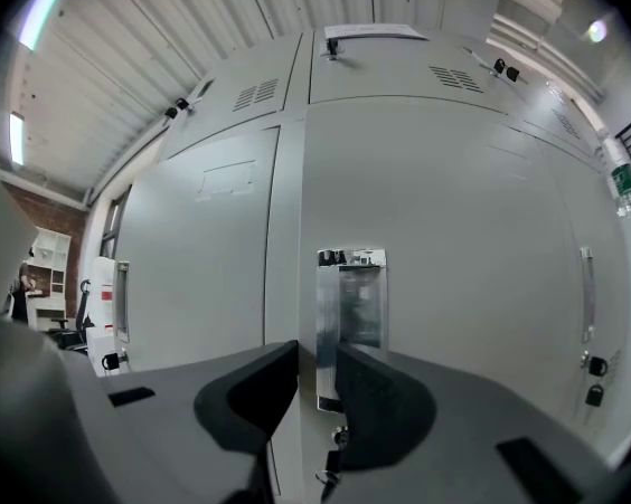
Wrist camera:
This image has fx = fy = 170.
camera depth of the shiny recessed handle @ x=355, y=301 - 0.11 meters
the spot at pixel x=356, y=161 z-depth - 0.13 meters
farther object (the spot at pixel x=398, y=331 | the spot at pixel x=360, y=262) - the spot at pixel x=360, y=262
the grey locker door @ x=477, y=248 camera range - 0.09 meters
